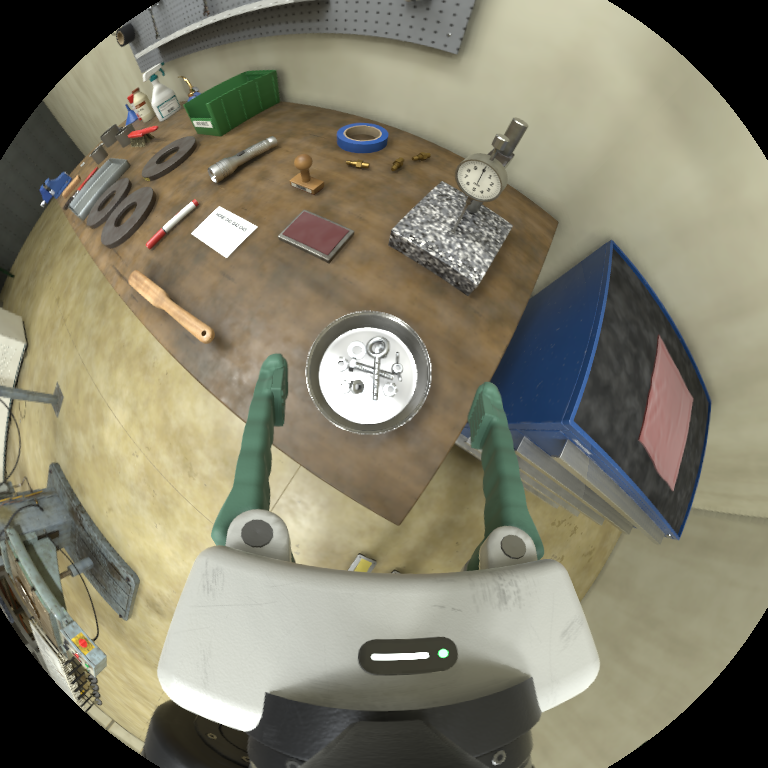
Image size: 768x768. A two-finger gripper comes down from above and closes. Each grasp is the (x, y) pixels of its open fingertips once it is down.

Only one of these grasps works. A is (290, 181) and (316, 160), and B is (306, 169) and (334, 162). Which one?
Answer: A

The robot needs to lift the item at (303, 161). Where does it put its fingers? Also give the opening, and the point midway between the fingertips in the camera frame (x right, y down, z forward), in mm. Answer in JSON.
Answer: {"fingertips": [[289, 171], [318, 164]], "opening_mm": 51, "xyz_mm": [-138, -374, 343]}

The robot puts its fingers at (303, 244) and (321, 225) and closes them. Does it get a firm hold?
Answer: No

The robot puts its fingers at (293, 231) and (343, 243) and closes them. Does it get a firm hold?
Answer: No

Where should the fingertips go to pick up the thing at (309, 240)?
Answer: [[298, 255], [332, 218]]

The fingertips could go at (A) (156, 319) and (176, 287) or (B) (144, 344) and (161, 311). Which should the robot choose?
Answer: A

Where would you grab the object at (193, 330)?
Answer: [[163, 319], [179, 294]]

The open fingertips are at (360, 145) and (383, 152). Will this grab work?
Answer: Yes

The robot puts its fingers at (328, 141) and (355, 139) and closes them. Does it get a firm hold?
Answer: Yes

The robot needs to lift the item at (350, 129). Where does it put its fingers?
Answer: [[367, 138], [395, 136]]

